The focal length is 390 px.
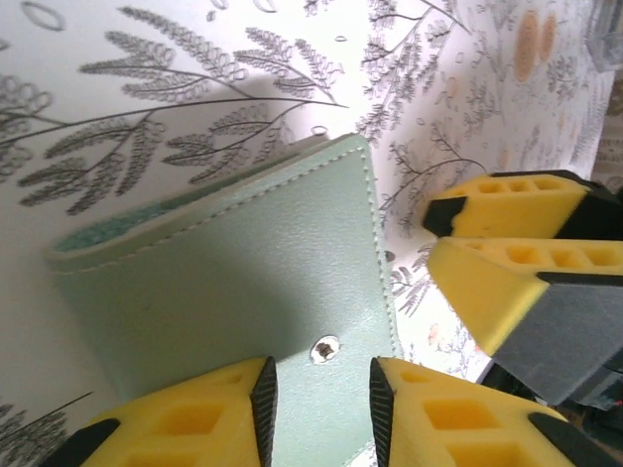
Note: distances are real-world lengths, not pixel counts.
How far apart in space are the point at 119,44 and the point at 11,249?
0.042 meters

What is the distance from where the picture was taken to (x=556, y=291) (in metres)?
0.113

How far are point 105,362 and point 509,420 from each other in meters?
0.073

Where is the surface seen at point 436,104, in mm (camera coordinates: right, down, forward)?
(54, -55, 164)

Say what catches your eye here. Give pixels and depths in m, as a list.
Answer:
- metal snap (324, 349): 0.105 m

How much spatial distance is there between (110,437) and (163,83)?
0.066m

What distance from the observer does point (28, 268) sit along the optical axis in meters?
0.070

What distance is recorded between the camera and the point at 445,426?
7.0cm

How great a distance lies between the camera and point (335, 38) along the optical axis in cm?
11.2

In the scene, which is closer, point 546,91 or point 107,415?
point 107,415

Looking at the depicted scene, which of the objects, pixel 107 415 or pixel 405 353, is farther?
pixel 405 353

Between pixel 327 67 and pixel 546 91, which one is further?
pixel 546 91

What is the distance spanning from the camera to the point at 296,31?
101 millimetres

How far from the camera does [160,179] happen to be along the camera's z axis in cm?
8.4

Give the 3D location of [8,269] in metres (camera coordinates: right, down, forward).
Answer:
(-0.053, 0.006, 0.068)

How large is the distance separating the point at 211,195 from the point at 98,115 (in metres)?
0.026

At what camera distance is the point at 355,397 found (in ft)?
0.399

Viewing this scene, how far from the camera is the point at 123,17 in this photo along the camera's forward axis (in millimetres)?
72
